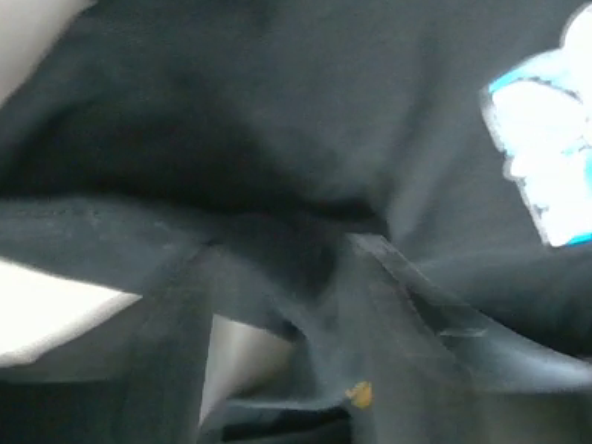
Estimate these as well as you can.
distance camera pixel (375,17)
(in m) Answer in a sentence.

Pixel (375,17) lies at roughly 0.144 m from the camera.

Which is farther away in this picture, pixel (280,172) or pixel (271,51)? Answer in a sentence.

Of pixel (280,172) and pixel (271,51), the one sitting further away is pixel (280,172).

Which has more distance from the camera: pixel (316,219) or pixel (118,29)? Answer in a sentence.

Of pixel (118,29) and pixel (316,219), the camera is farther from pixel (316,219).

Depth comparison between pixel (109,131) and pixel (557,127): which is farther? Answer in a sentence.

When pixel (109,131) and pixel (557,127) are compared by camera distance, the farther is pixel (557,127).

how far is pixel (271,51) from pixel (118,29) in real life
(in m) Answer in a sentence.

The distance of pixel (118,29) from pixel (271,51) is about 0.039 m.

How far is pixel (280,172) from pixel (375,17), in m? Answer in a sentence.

Measured point to point, pixel (280,172) and pixel (375,17) are 0.052 m apart.

